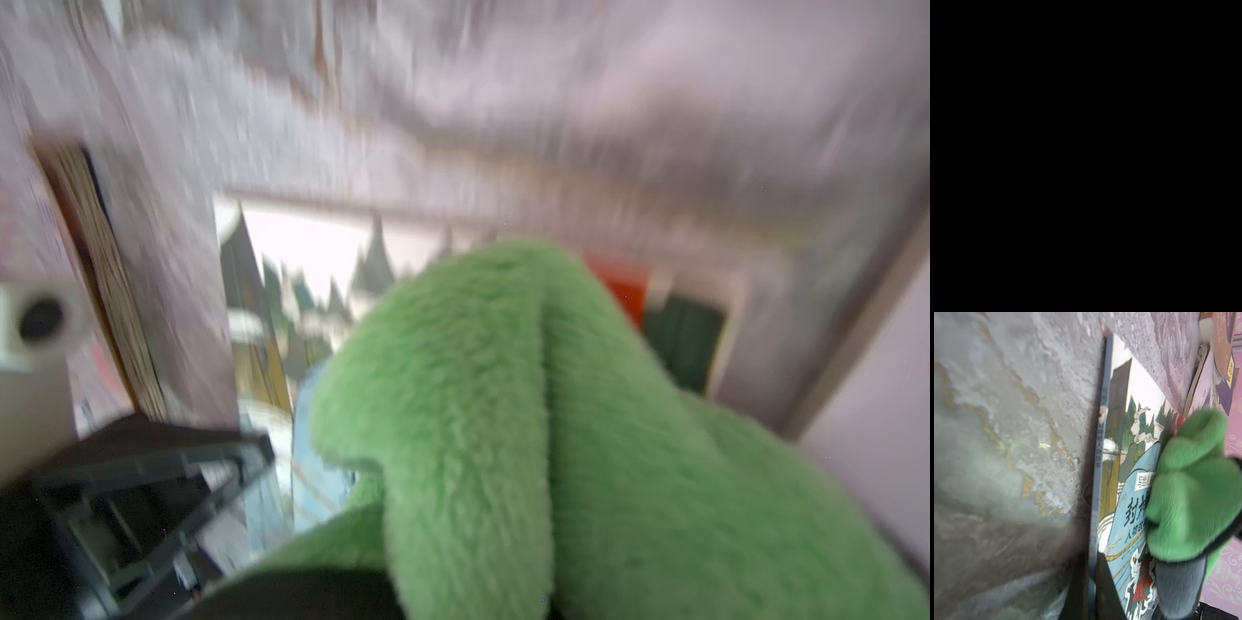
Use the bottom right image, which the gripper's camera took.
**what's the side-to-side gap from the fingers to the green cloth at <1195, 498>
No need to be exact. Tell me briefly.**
8 cm to the right, more or less.

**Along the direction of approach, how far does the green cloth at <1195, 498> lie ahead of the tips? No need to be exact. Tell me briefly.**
Around 5 cm forward.

